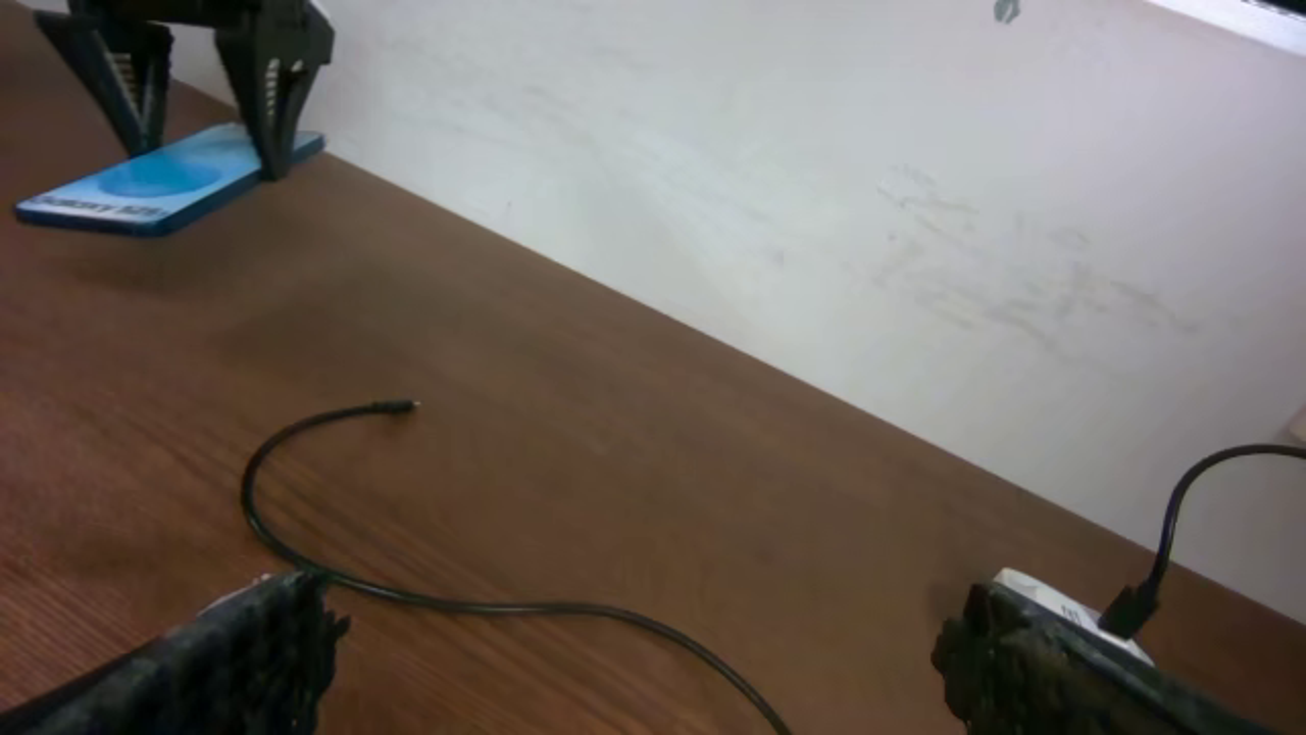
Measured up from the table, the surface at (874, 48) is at 11.0 inches.
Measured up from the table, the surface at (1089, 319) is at 6.3 inches.
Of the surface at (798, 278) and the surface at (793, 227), the surface at (798, 278) is lower.
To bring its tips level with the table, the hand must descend 6.9 inches.
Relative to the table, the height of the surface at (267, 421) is 0.0 inches.
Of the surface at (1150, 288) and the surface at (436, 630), the surface at (436, 630) is lower.
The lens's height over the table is 9.7 inches.
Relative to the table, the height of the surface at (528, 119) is 4.7 inches.
